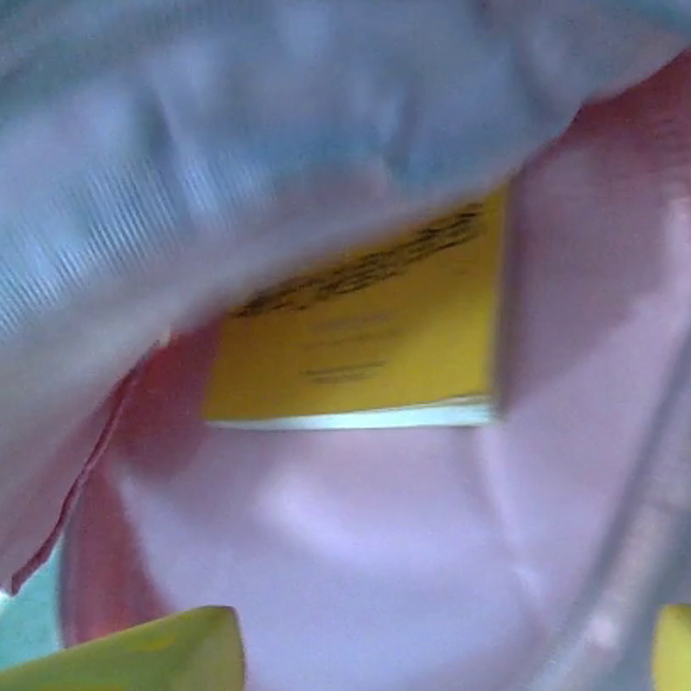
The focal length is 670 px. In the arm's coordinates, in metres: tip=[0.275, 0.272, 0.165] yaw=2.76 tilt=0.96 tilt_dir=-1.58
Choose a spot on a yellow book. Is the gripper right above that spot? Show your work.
Yellow book: pixel (379, 337)
Spot straight below the gripper: (643, 659)
Gap right in the image ≈ -0.080 m
Gap up in the image ≈ 0.117 m
Image right, in the arm's axes = (cos(yaw), sin(yaw)) = (cos(2.76), sin(2.76)) = (-0.928, 0.372)
Image up, in the arm's axes = (-sin(yaw), cos(yaw)) = (-0.372, -0.928)
Move = gap right × image right + gap up × image up = -0.080 × (-0.928, 0.372) + 0.117 × (-0.372, -0.928) = (0.031, -0.138) m
New position = tip + move = (0.275, 0.272) + (0.031, -0.138) = (0.306, 0.134) m
Length of the move = √(0.031² + (-0.138)²) = 0.141 m
Lined up (within 0.02 m)? 0.141 ≥ 0.02, so no
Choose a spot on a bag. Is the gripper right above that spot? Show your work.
Bag: pixel (119, 165)
Spot straight below the gripper: (643, 659)
Gap right in the image ≈ -0.062 m
Gap up in the image ≈ 0.094 m
Image right, in the arm's axes = (cos(yaw), sin(yaw)) = (cos(2.76), sin(2.76)) = (-0.928, 0.372)
Image up, in the arm's axes = (-sin(yaw), cos(yaw)) = (-0.372, -0.928)
Move = gap right × image right + gap up × image up = -0.062 × (-0.928, 0.372) + 0.094 × (-0.372, -0.928) = (0.023, -0.110) m
New position = tip + move = (0.275, 0.272) + (0.023, -0.110) = (0.298, 0.162) m
Length of the move = √(0.023² + (-0.110)²) = 0.112 m
Lined up (within 0.02 m)? 0.112 ≥ 0.02, so no
